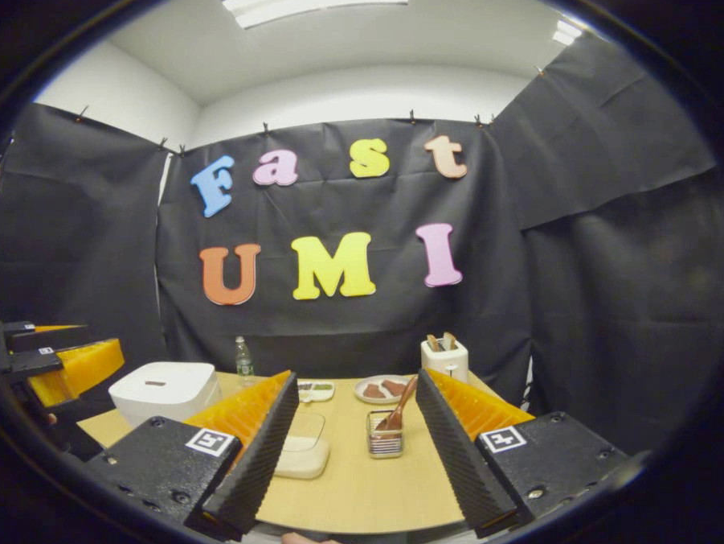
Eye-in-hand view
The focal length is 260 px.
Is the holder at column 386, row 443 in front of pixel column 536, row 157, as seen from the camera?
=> Yep
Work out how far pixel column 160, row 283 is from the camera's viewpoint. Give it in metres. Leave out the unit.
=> 0.925
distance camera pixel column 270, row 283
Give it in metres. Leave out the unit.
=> 1.078
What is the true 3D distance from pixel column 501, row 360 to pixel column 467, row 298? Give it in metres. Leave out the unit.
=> 0.385
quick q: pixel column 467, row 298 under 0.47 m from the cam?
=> Nope
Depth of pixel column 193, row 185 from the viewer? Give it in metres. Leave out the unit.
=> 1.052
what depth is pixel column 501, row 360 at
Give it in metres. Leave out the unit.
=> 1.006
